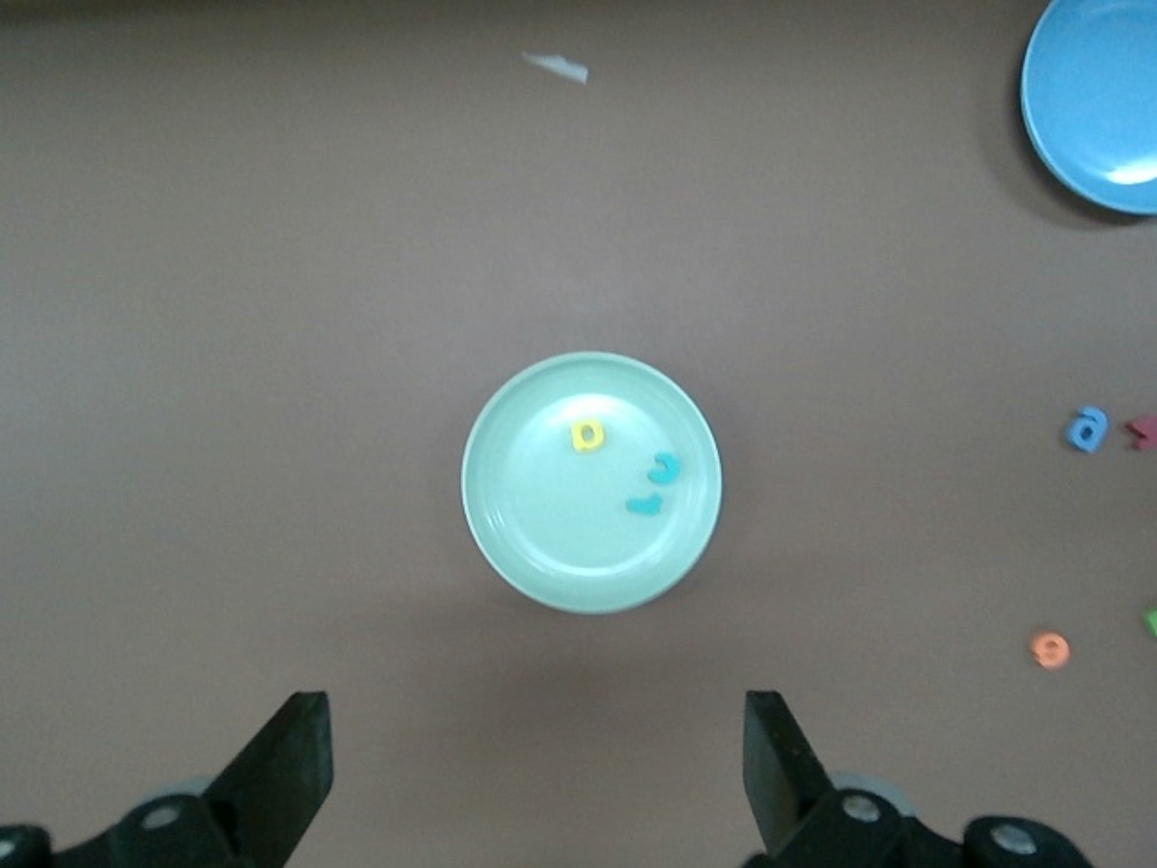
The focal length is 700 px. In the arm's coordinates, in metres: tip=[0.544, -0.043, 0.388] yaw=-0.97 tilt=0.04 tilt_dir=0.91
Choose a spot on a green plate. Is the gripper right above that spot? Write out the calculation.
Green plate: at (592, 474)
Going straight down, the gripper lands at: (577, 494)
Offset right in the image ≈ 0.012 m
Offset up in the image ≈ 0.016 m
Image right, in the arm's axes = (cos(yaw), sin(yaw)) = (cos(-0.97), sin(-0.97)) = (0.565, -0.825)
Image up, in the arm's axes = (-sin(yaw), cos(yaw)) = (0.825, 0.565)
Move = offset right × image right + offset up × image up = 0.012 × (0.565, -0.825) + 0.016 × (0.825, 0.565) = (0.020, -0.001) m
New position = tip + move = (0.544, -0.043) + (0.020, -0.001) = (0.564, -0.044) m
Length of the move = √(0.020² + (-0.001)²) = 0.02002 m
Lined up (within 0.02 m)? 0.02002 ≥ 0.02, so no
